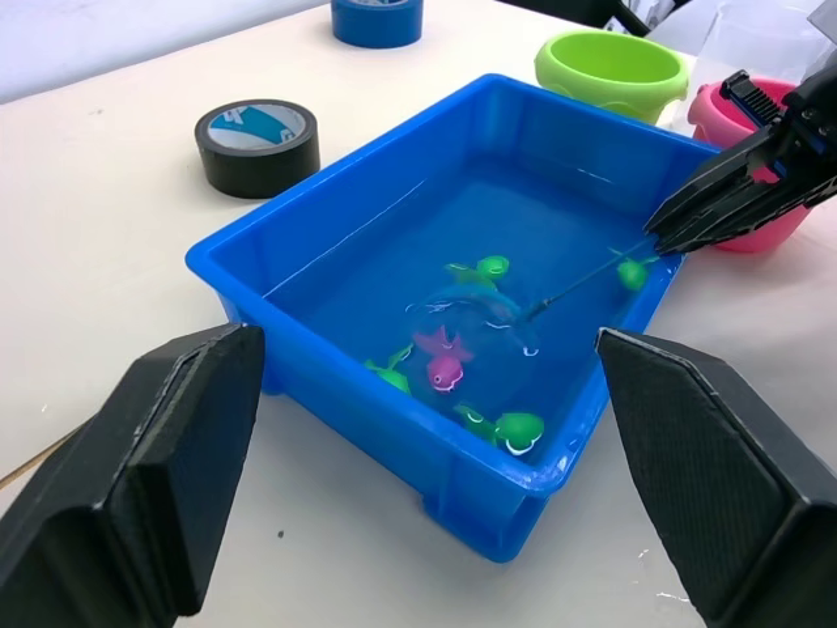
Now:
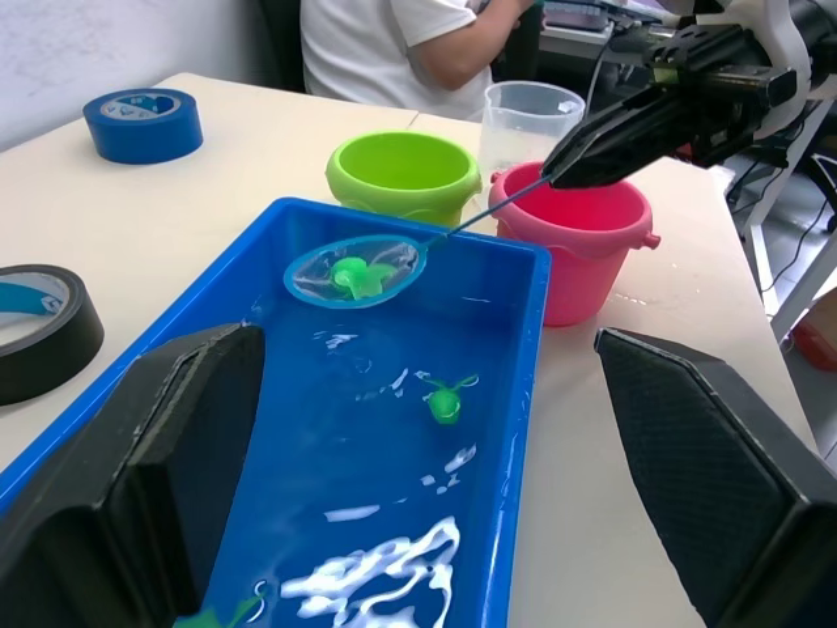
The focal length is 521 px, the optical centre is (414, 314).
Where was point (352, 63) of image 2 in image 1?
out of view
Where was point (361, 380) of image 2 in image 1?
[525, 243]
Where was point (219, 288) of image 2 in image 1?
[424, 133]
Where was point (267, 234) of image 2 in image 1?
[471, 100]
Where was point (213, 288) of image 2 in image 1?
[420, 131]
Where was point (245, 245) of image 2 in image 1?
[452, 103]
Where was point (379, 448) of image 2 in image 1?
[529, 295]
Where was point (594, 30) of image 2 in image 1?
out of view
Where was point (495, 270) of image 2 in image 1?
[679, 168]
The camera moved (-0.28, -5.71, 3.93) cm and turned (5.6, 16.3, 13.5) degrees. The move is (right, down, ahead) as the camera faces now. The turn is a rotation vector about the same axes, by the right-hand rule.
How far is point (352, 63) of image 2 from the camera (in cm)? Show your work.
Match in image 1: out of view, so can't triangulate
Depth: about 93.6 cm
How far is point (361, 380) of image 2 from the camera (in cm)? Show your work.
Match in image 1: (525, 243)
Lens distortion: small
Corrected for the turn = (525, 243) rotated by (-5.6, -16.3, -13.5) degrees = (363, 289)
Shift in y = 289 - 380 = -91 px
Pixels from centre = 289 - 314 = -25 px
Depth = (focal length * move down - pixels from centre * move ahead) / shift = (521 * (-5.71) - (-25) * 3.93) / (-91) = (-2974.91 - (-98.25)) / (-91) = -2876.66 / (-91) = 31.6 cm
